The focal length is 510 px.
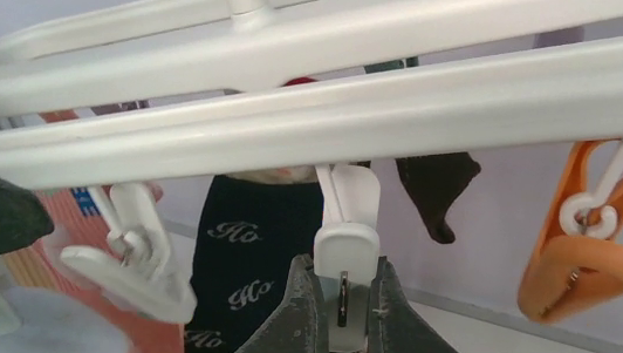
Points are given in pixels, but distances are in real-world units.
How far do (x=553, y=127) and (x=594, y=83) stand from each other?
0.038 feet

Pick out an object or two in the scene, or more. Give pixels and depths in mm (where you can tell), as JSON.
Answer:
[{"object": "orange clip", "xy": [588, 242]}, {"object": "dark sock", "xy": [250, 245]}, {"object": "white clip", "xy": [344, 242], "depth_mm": 124}]

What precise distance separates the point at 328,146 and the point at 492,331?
1.898 ft

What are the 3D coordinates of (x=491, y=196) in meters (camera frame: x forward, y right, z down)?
(0.564, 0.207, 0.023)

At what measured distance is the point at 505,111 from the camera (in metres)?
0.10

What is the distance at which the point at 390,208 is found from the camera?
639mm

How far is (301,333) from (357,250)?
0.04 metres

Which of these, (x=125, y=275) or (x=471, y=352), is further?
(x=471, y=352)

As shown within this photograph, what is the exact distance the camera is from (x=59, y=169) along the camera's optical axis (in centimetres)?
14.4

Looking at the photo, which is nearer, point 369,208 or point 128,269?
point 369,208

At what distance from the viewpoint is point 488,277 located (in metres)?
0.63

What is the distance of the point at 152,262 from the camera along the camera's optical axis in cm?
17.1

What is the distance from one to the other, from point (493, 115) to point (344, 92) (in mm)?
34

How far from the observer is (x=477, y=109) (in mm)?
106

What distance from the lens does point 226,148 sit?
13.2cm

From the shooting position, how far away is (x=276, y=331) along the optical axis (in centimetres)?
9.1

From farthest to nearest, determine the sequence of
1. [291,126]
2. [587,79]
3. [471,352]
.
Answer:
[471,352] → [291,126] → [587,79]

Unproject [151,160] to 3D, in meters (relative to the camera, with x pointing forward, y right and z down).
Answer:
(0.138, -0.042, -0.004)
